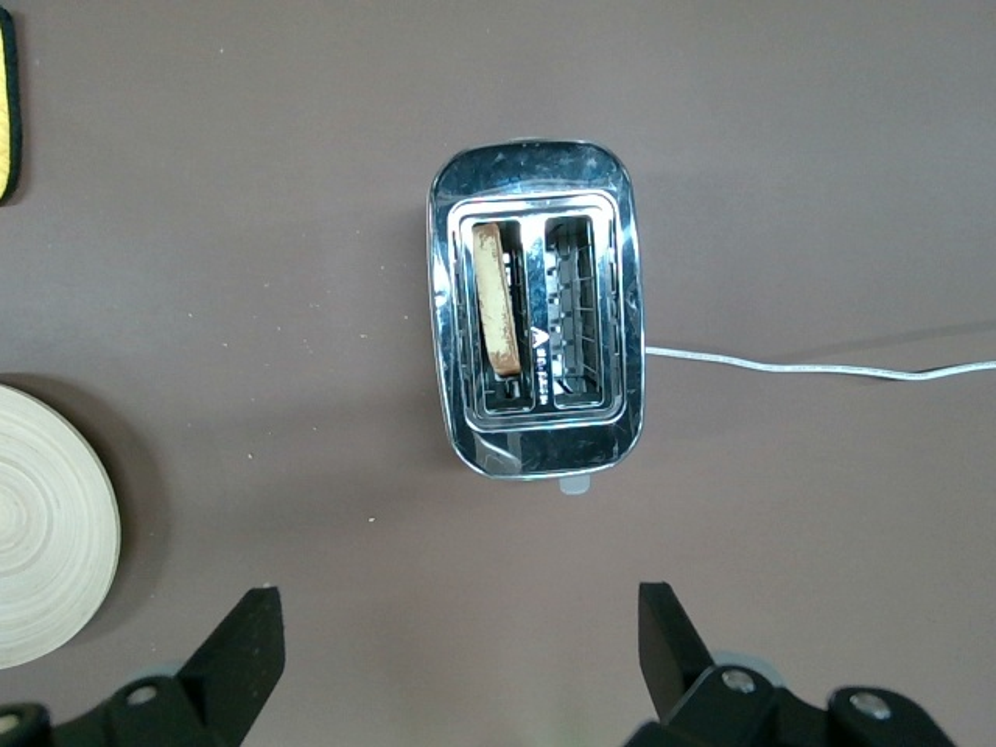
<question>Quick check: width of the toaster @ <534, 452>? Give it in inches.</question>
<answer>Probably around 6.0 inches.</answer>
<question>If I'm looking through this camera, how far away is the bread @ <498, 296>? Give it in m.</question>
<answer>It's roughly 0.417 metres from the lens.</answer>
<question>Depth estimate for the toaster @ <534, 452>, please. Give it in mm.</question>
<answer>Roughly 446 millimetres.</answer>
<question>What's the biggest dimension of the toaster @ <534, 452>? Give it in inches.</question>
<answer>About 9.6 inches.</answer>
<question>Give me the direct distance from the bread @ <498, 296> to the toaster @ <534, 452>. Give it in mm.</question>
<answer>Around 118 millimetres, point to point.</answer>
